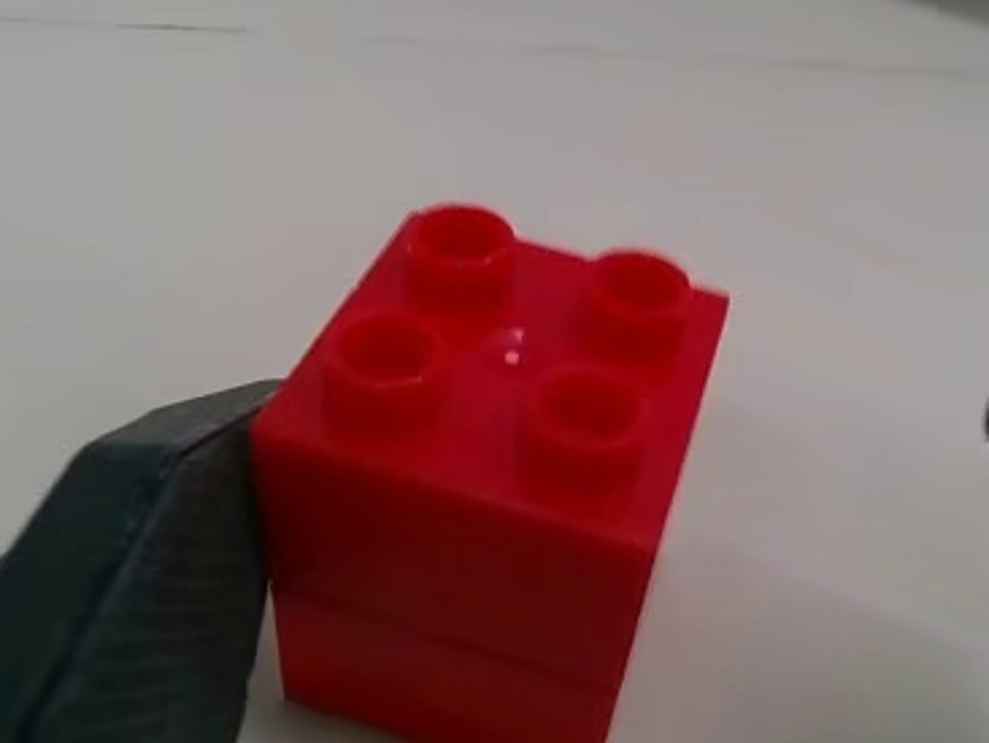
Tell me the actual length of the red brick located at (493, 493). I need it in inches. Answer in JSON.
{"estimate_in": 1.9}
